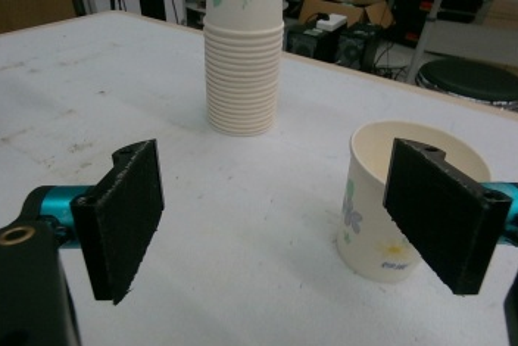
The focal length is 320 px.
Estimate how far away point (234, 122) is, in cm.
30.9
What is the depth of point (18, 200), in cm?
24.2
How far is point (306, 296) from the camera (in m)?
0.191
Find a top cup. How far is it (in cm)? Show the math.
Location: (236, 15)
Edge pixels: (206, 15), (281, 15)
Span in pixels = 281 - 206 = 75 px
Physical span ~ 6.3 cm
Distance = focal length * physical span / span in pixels = 320 * 6.3 / 75 = 26.9 cm
